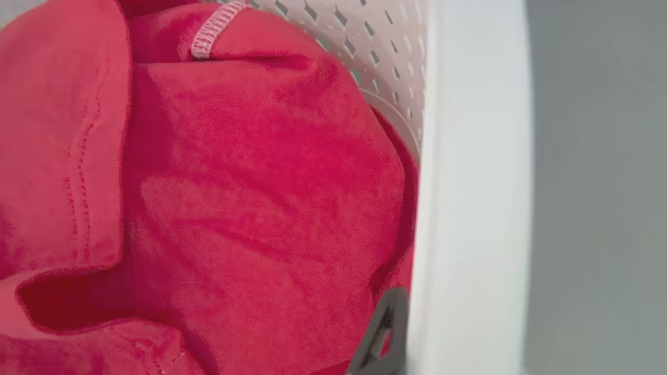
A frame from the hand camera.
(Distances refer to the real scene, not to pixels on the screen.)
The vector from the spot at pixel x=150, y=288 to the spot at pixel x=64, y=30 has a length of 8.5 cm.
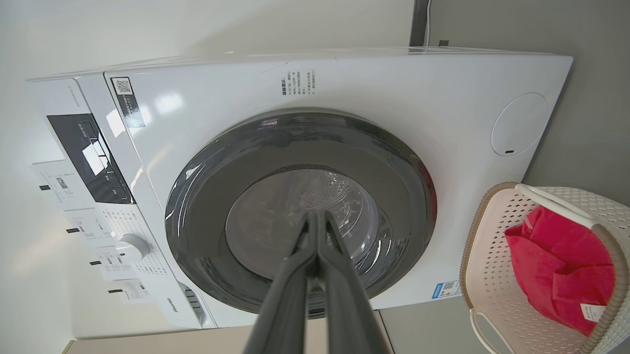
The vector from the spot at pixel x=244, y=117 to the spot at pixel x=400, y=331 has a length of 143.7 cm.
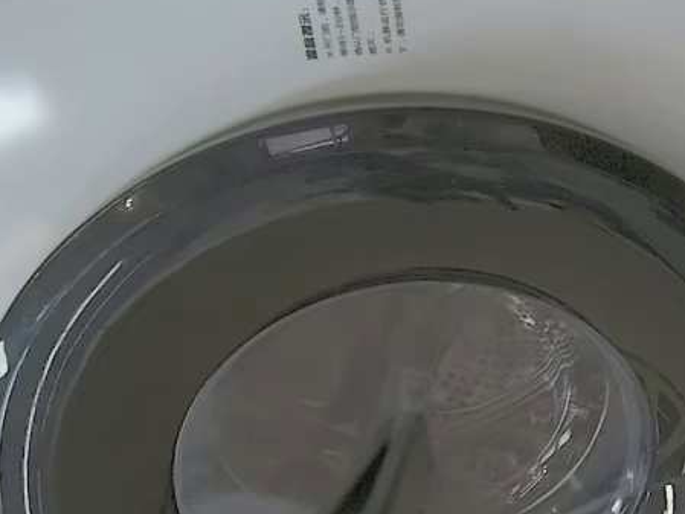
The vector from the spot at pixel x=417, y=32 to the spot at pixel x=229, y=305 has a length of 16.7 cm.
